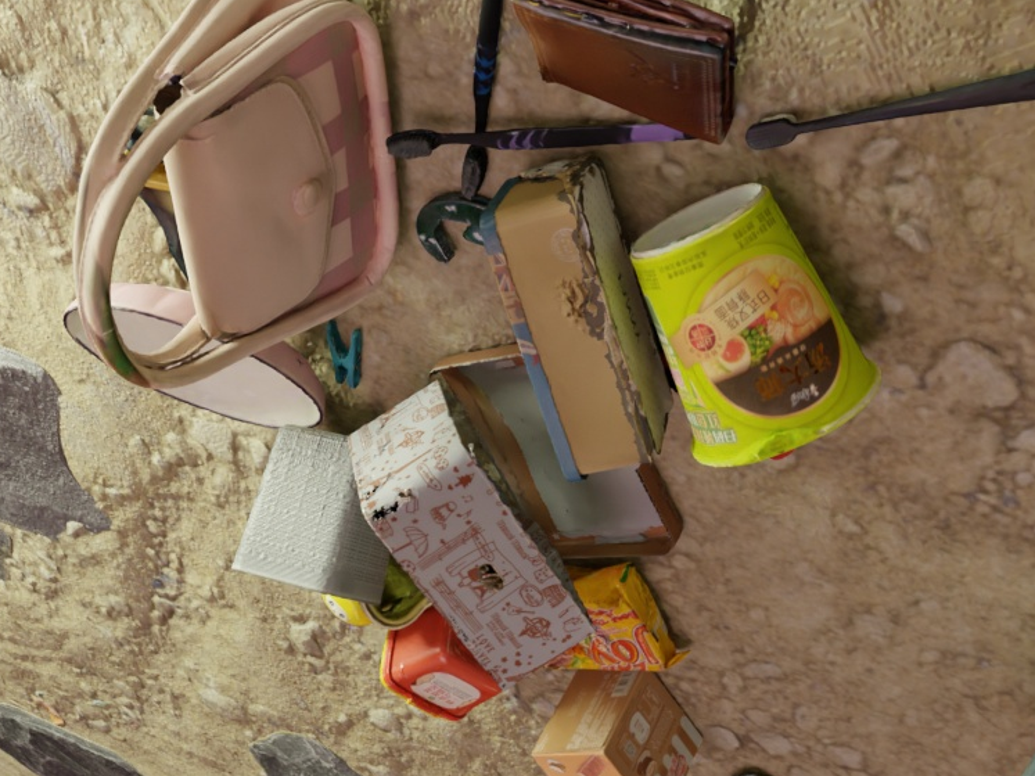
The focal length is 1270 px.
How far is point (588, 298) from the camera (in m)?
0.696
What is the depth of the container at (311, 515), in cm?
94.4
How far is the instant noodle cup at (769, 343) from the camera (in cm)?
68.4
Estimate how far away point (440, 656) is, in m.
1.010
